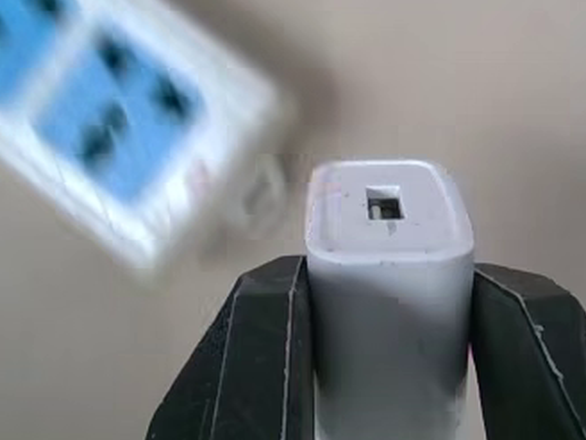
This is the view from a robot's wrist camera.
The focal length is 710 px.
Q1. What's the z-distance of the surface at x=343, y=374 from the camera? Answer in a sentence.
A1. The surface at x=343, y=374 sits about 3.7 inches away.

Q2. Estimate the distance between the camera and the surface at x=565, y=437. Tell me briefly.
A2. 2.5 inches, roughly.

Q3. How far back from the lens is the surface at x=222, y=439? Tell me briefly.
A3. 2.5 inches or so.

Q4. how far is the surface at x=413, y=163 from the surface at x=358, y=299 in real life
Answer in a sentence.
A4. It comes to 1.1 inches.

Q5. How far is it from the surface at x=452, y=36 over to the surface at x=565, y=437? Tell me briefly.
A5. Roughly 5.8 inches.

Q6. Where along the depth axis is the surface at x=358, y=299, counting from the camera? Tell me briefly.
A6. 3.5 inches, roughly.

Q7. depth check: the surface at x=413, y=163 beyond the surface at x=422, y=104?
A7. nope

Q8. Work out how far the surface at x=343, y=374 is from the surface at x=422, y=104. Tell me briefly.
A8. 4.6 inches

